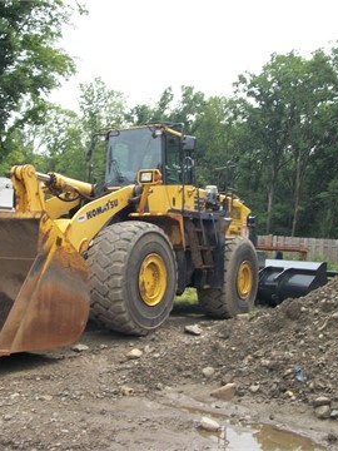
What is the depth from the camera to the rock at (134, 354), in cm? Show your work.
Edge pixels: (126, 353), (143, 353)
True size across the line of sight ≈ 18.4 cm
Size in the image = 143 - 126 = 17 px
Focal length ≈ 590 px
Distance from the camera = focal length * true size / size in the image = 590 * 18.4 / 17 = 638.6 cm
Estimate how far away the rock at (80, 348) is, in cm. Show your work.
Edge pixels: (71, 348), (89, 347)
True size across the line of sight ≈ 19.5 cm
Size in the image = sqrt((89 - 71)^2 + (348 - 347)^2) = 18 px
Distance from the camera = focal length * true size / size in the image = 590 * 19.5 / 18 = 639.2 cm
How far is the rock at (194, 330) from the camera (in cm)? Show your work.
Edge pixels: (184, 330), (202, 330)
True size across the line of sight ≈ 24.3 cm
Size in the image = 202 - 184 = 18 px
Distance from the camera = focal length * true size / size in the image = 590 * 24.3 / 18 = 796.5 cm
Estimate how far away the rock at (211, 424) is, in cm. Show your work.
Edge pixels: (199, 420), (220, 430)
True size across the line of sight ≈ 18.2 cm
Size in the image = sqrt((220 - 199)^2 + (430 - 420)^2) = 23 px
Distance from the camera = focal length * true size / size in the image = 590 * 18.2 / 23 = 466.9 cm
